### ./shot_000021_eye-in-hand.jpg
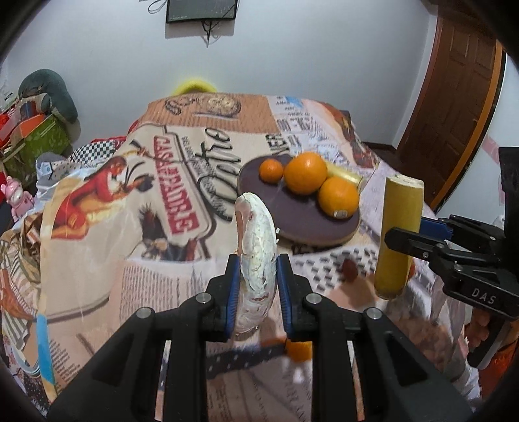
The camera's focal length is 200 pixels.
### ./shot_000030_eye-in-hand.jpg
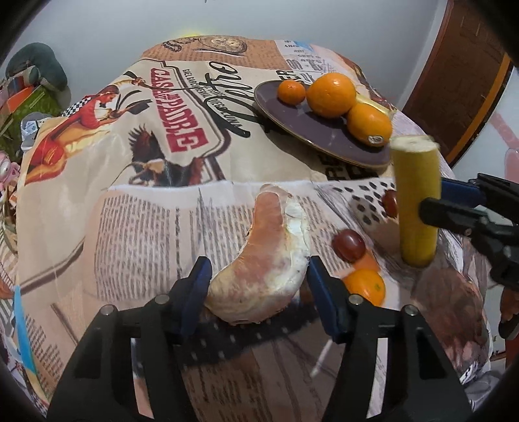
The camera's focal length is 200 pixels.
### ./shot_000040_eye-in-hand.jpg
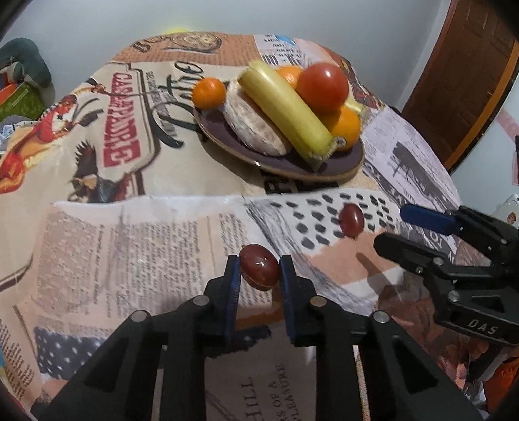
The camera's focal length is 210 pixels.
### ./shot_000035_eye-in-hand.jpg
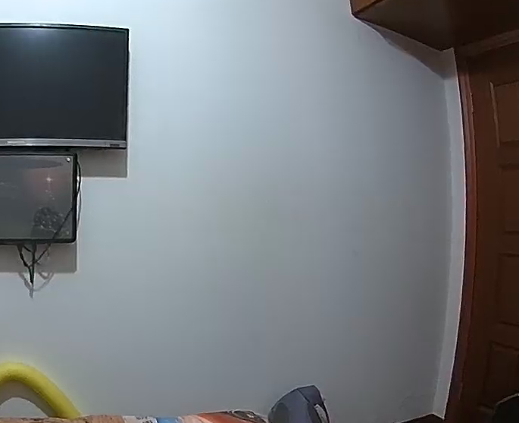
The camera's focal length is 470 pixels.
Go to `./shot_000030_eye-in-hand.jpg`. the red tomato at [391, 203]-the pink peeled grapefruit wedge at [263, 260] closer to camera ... The pink peeled grapefruit wedge
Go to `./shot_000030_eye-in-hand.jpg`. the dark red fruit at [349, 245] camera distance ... 13.1 cm
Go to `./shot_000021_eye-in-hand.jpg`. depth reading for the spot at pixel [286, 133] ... 46.7 cm
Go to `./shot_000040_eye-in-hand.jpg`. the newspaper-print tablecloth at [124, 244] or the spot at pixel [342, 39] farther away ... The spot at pixel [342, 39]
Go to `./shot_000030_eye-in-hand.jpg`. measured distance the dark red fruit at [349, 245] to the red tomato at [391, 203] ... 8.2 cm
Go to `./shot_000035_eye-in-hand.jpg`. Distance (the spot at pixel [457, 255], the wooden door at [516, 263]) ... 37.7 cm
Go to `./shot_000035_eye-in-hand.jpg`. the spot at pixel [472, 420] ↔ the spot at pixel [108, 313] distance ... 187.8 cm
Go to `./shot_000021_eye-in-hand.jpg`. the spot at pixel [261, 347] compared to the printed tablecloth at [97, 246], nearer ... The spot at pixel [261, 347]
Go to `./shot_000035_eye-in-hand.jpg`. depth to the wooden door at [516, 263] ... 195.6 cm
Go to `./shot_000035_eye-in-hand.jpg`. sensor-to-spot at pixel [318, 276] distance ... 190.0 cm
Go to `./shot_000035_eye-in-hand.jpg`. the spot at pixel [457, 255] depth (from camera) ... 228.2 cm
